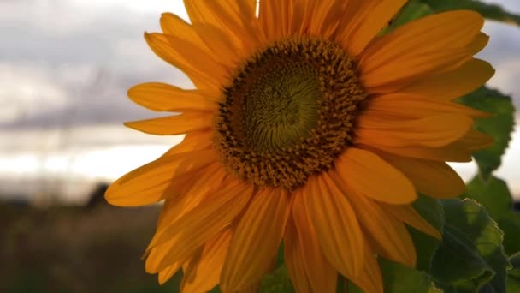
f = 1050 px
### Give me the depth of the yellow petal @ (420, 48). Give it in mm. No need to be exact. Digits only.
478

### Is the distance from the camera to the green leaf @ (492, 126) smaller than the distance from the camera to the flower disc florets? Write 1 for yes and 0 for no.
0

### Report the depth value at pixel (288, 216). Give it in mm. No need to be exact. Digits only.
506

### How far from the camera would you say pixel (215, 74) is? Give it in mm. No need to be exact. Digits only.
560

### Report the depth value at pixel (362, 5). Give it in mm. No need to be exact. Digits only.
502

